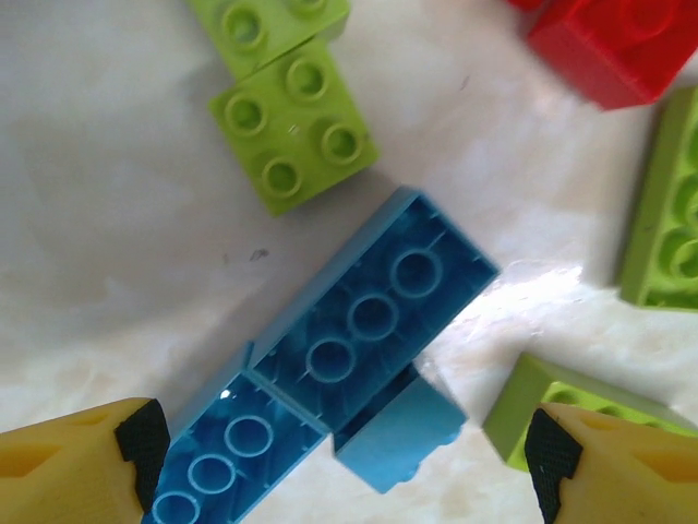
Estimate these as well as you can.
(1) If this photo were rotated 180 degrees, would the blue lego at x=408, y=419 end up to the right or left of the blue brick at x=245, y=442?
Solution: Left
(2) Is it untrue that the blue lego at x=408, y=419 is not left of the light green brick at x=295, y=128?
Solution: No
